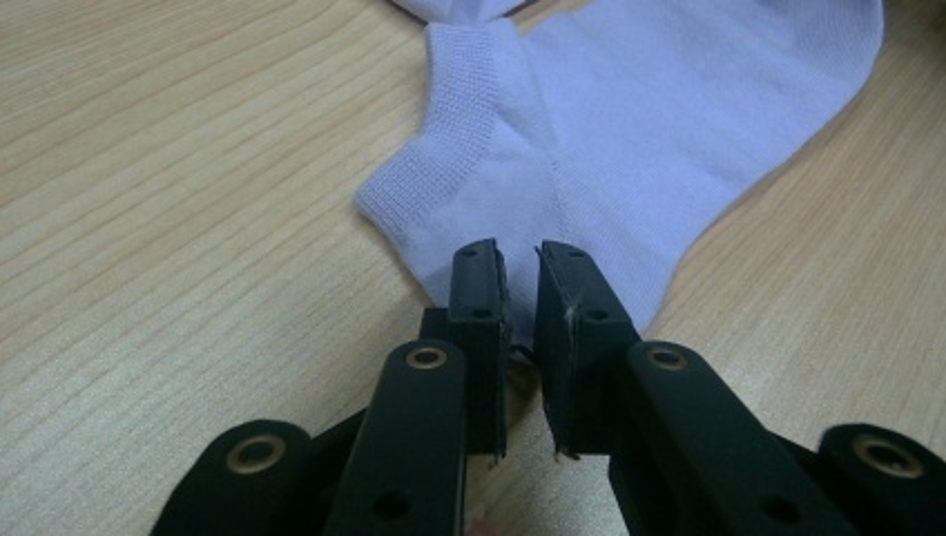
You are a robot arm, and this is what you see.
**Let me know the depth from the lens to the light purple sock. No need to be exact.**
14 centimeters

